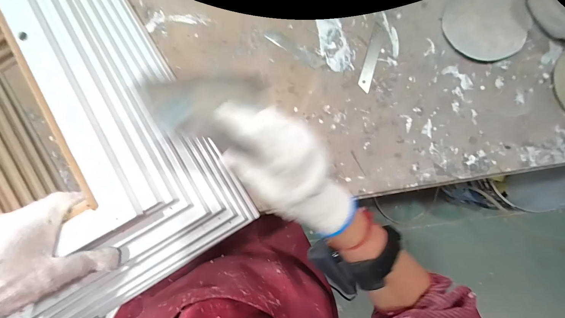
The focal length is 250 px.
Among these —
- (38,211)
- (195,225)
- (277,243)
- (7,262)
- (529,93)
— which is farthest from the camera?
(277,243)

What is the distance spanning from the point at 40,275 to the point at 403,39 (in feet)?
1.648

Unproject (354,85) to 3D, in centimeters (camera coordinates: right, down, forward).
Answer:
(10.4, -10.5, 36.3)

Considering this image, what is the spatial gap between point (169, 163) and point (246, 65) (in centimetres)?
18.3

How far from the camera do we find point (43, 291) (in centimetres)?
22.4

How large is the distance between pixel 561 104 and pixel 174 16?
57.2 cm

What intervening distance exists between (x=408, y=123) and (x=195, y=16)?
0.351 meters

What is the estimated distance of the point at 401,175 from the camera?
355 millimetres

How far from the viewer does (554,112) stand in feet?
1.161

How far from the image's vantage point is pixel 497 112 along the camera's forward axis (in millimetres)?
358

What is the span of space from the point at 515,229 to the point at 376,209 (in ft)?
1.567

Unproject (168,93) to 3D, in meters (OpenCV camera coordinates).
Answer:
(-0.091, -0.053, 0.202)

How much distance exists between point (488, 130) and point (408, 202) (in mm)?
857

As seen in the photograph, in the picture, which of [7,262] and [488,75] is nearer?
[7,262]

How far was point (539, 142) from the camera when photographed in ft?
1.164

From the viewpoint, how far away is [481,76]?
0.363 m

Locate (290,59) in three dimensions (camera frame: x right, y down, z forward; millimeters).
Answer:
(11, -146, 368)

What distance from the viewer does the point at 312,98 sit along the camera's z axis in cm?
36.6

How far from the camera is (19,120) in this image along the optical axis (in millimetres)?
357

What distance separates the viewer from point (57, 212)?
9.33 inches

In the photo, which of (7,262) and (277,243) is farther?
(277,243)

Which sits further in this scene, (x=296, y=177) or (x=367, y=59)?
(x=367, y=59)

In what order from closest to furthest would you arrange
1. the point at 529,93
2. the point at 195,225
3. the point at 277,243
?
the point at 195,225 → the point at 529,93 → the point at 277,243
